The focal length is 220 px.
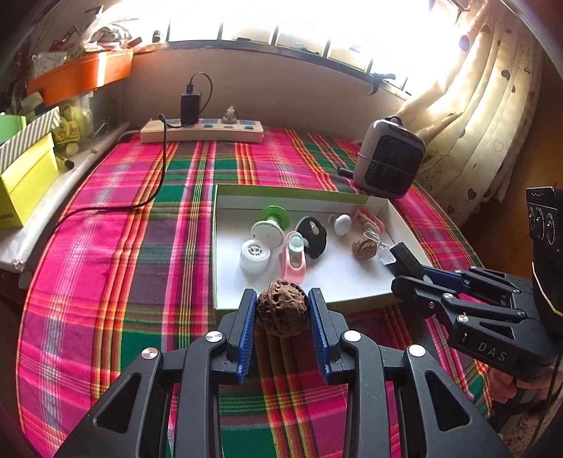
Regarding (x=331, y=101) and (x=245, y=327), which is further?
(x=331, y=101)

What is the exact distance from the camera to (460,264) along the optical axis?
29.1 cm

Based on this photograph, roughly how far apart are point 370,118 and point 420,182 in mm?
332

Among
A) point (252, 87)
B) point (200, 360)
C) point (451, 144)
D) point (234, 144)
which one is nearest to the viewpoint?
point (200, 360)

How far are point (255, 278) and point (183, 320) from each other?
0.07 metres

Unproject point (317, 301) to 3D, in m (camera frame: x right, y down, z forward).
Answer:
(0.018, 0.030, 0.102)

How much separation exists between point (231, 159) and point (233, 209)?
128mm

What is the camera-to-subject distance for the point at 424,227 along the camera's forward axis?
33.6 cm

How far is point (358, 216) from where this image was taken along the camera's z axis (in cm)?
27.9

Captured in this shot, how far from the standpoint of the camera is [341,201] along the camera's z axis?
273 mm

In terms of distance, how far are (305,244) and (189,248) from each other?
11.5 centimetres

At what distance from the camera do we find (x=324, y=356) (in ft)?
0.23

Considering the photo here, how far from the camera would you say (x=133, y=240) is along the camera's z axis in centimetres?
18.9

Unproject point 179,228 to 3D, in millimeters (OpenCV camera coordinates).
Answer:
(-110, -12, 215)

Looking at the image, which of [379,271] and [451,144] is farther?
[451,144]

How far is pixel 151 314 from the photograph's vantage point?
5.81 inches

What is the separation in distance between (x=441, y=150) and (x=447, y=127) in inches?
3.41

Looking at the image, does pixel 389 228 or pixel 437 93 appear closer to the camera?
pixel 389 228

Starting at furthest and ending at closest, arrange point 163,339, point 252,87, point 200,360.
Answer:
1. point 252,87
2. point 163,339
3. point 200,360

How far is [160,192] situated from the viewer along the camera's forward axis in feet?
0.80

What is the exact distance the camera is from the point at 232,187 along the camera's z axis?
0.750ft

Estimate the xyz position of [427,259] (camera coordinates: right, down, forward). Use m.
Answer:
(0.174, 0.024, 0.216)

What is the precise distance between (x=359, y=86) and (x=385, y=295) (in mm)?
567
